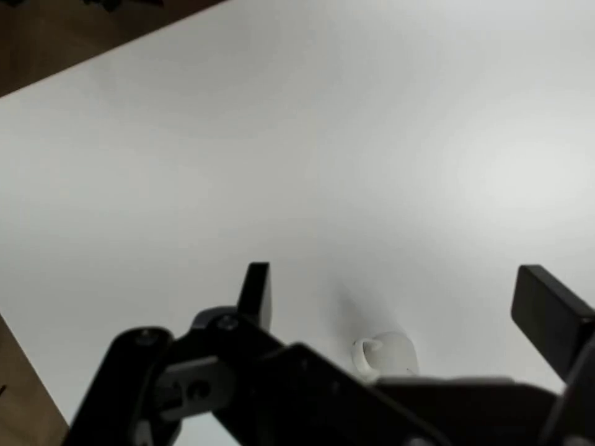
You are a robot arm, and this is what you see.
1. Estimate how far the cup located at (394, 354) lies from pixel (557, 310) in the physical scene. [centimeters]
46.3 cm
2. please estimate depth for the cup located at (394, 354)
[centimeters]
57.0 cm
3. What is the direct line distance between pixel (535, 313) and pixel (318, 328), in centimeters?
50.8 cm
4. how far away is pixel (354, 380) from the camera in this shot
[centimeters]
8.6 cm
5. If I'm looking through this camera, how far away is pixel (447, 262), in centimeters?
56.2 cm
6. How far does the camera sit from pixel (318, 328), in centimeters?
63.5 cm
